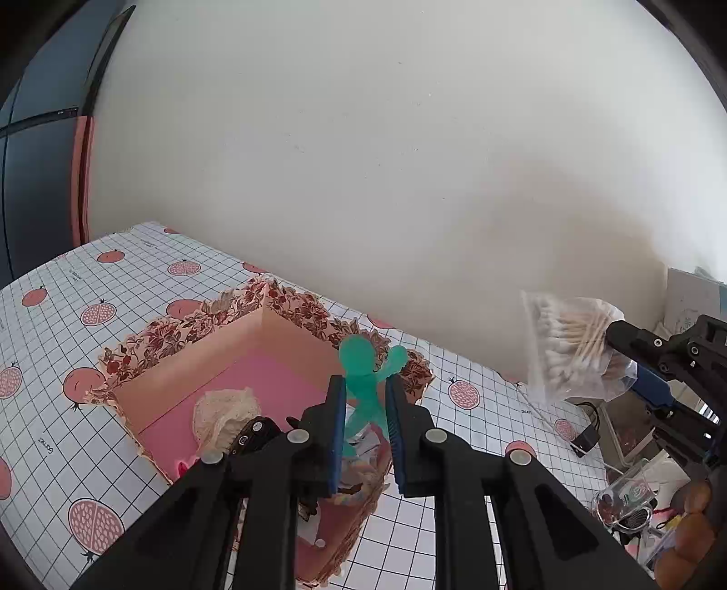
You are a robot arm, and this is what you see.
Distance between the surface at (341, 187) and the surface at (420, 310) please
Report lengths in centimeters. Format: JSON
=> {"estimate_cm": 30.2}
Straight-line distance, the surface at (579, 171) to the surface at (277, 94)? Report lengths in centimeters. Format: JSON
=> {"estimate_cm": 64.6}
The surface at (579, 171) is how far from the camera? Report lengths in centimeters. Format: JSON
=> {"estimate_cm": 36.2}
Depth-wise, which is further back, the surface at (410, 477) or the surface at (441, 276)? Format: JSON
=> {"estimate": "surface at (441, 276)"}
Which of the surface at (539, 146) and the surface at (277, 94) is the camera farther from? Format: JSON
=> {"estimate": "surface at (277, 94)"}
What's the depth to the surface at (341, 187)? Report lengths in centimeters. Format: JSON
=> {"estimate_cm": 51.8}
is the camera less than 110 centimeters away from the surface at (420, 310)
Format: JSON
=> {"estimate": true}
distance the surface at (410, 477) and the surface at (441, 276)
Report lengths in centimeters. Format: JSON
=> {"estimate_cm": 51.3}
